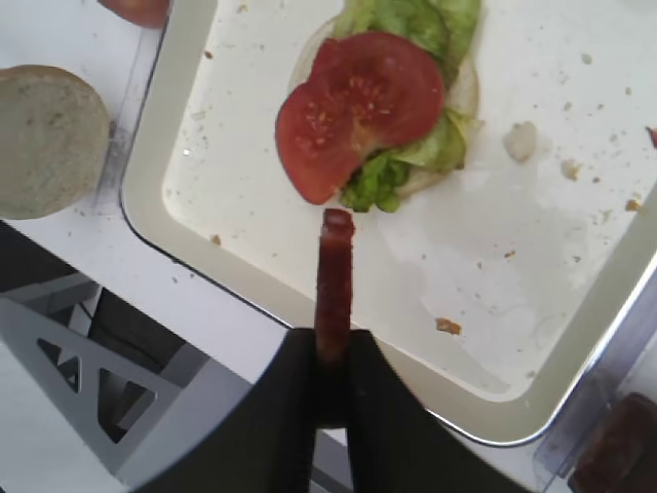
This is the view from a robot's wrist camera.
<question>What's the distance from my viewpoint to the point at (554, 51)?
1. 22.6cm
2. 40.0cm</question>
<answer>1.</answer>
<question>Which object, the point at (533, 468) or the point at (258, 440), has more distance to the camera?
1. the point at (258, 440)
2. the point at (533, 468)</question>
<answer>2.</answer>
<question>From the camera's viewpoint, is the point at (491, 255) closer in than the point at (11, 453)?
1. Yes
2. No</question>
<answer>1.</answer>
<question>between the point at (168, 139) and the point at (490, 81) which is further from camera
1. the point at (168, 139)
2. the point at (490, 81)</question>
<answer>1.</answer>
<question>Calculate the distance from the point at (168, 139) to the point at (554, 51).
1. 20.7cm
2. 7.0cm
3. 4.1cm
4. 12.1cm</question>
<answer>1.</answer>
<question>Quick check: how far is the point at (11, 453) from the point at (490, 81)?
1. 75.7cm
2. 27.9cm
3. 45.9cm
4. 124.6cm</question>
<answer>3.</answer>
